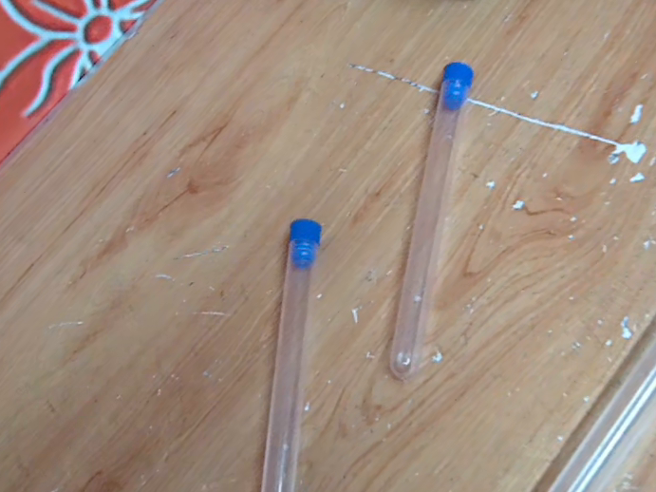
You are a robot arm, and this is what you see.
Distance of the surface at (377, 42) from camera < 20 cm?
no

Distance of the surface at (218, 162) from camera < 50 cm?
yes

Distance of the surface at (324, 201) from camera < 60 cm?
yes

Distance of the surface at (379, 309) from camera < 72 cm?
yes

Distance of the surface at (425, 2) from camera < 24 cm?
no

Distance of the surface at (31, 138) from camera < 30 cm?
no

